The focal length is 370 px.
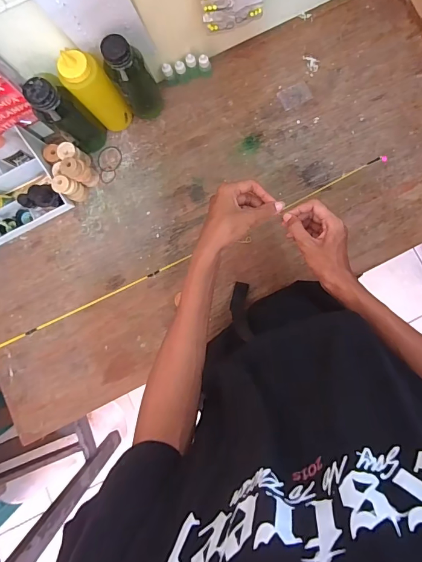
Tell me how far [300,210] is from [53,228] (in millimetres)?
460

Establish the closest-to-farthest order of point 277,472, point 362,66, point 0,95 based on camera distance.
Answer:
1. point 277,472
2. point 0,95
3. point 362,66

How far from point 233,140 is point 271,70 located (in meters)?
0.16

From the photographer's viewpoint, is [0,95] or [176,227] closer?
[0,95]

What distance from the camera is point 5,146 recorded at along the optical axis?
58.2 centimetres

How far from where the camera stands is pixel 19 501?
4.341 feet

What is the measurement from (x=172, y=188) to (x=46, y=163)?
0.22m

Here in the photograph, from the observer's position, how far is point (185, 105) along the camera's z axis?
662 millimetres

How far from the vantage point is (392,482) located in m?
0.25

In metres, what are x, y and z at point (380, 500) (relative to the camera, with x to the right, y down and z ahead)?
(0.102, 0.127, 0.238)

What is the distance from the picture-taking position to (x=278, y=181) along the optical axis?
65.1 cm

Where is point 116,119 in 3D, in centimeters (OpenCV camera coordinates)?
(-17.6, -30.4, 65.6)

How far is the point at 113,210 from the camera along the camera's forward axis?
0.68 meters

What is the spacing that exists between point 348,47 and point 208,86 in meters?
0.28

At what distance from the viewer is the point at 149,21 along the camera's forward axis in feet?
1.70

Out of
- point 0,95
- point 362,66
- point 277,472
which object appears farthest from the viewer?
point 362,66

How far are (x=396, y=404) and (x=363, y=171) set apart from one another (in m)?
0.46

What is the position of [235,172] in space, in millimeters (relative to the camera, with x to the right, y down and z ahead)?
(45, -204, 658)

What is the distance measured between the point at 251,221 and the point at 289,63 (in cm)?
38.7

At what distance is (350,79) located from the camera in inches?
24.68

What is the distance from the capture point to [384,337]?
0.44 meters

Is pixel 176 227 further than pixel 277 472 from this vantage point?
Yes

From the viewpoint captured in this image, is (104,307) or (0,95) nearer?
(0,95)
